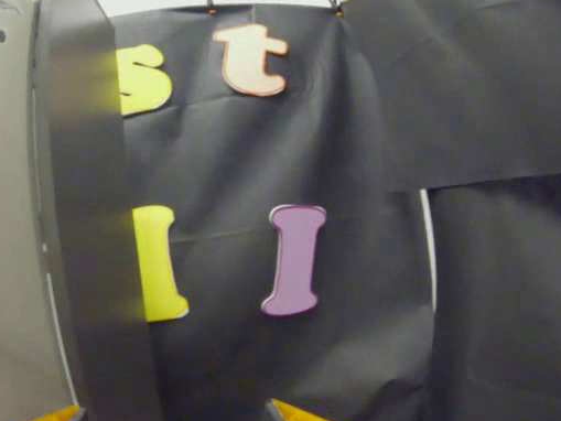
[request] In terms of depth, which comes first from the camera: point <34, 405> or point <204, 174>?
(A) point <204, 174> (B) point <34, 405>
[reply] (B) point <34, 405>
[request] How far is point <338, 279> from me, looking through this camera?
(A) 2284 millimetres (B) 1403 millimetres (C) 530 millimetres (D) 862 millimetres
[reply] (D) 862 millimetres
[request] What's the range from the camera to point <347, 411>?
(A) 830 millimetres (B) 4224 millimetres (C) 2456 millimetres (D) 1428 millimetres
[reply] (A) 830 millimetres
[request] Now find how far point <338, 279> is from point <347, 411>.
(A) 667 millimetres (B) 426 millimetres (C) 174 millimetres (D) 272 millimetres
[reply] (B) 426 millimetres
